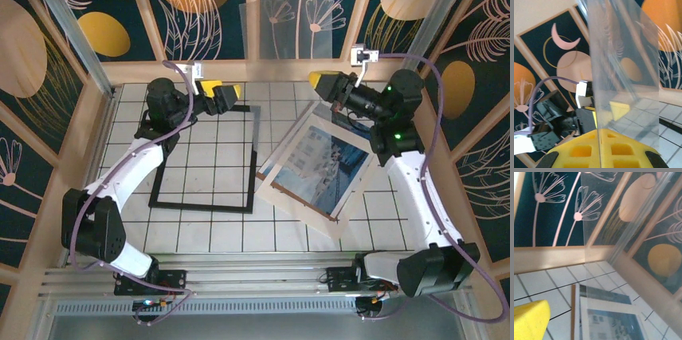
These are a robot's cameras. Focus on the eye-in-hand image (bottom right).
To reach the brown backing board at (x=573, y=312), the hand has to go left.
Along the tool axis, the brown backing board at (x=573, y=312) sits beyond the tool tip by 265 millimeters.
